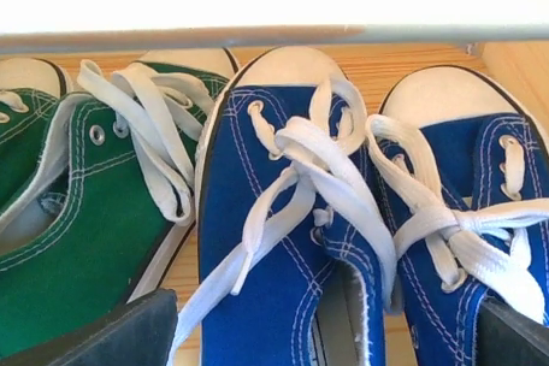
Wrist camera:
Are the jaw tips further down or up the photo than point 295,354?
up
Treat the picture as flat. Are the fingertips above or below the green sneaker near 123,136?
below
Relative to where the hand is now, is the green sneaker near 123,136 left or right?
left
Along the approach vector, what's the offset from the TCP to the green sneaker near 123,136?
about 99 mm
